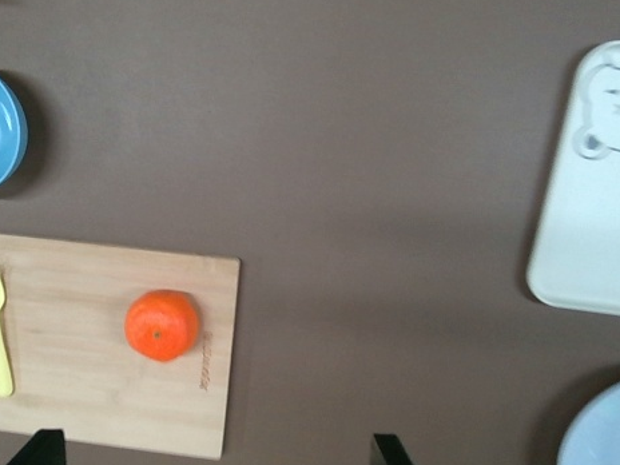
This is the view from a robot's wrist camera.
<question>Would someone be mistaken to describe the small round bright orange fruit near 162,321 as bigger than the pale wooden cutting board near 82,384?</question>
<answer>Yes</answer>
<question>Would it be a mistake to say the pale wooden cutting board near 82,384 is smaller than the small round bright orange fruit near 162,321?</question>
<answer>Yes</answer>
